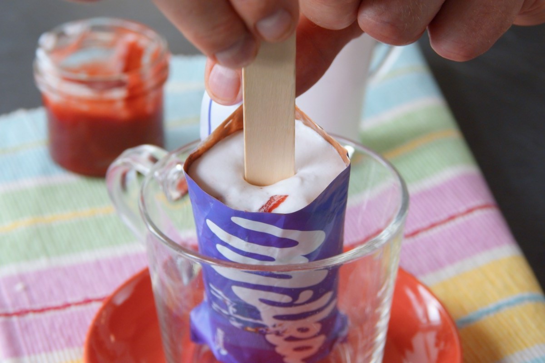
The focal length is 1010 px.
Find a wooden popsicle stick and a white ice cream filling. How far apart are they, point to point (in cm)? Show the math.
Wooden popsicle stick: pixel (270, 114), depth ≈ 33.0 cm
White ice cream filling: pixel (253, 197), depth ≈ 33.6 cm
Difference in the image plane ≈ 2.8 cm
Depth difference = 33.6 − 33.0 = 0.6 cm
Total distance = √(difference in the image plane² + depth difference²) = √(2.8² + 0.6²) = 2.9 cm
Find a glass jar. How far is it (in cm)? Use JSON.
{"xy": [101, 90], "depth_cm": 50.4}
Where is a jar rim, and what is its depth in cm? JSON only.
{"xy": [90, 24], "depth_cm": 54.5}
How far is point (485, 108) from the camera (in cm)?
61.0
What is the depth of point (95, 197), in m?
0.499
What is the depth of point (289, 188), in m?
0.335
